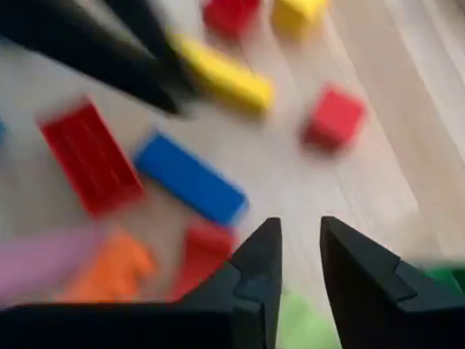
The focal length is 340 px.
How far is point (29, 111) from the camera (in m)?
0.214
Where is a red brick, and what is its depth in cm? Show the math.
Location: (93, 158)
Endpoints: (64, 111), (119, 207)
Size in the image = sqrt((119 - 64)^2 + (207 - 111)^2) = 111 px
Physical size: about 6.5 cm
Distance = focal length * physical size / size in the image = 340 * 6.5 / 111 = 19.9 cm
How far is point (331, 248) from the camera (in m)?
0.091
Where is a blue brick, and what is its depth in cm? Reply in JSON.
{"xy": [188, 178], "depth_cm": 20.4}
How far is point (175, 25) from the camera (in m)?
0.243
